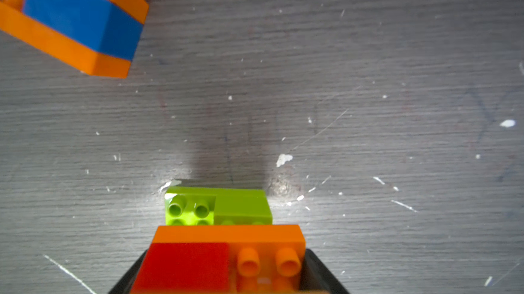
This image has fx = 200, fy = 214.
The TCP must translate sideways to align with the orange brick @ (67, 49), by 0.068 meters to the left.
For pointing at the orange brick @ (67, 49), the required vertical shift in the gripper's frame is up.
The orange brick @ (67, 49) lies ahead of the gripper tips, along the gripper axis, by 0.025 meters.
